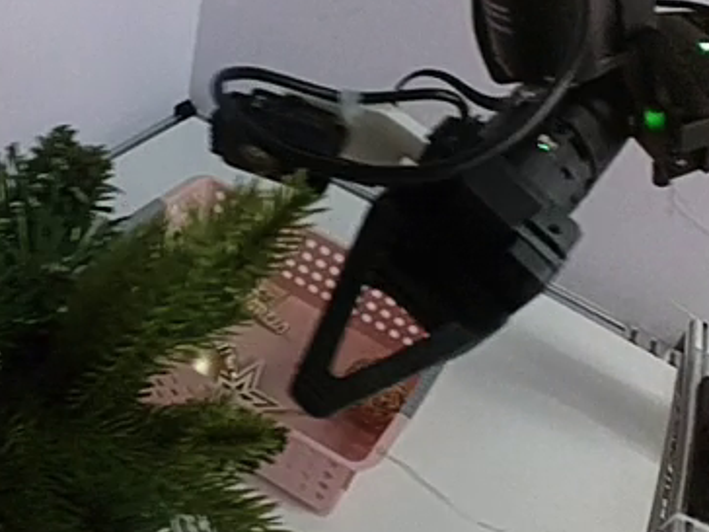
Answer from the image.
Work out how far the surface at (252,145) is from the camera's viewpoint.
26.4 centimeters
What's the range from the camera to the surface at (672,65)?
26.0 centimeters
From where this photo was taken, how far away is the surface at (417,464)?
53.9 centimeters
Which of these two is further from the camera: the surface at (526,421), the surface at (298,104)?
The surface at (526,421)
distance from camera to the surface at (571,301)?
79.9 centimeters
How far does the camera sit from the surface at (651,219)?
71.9 centimeters
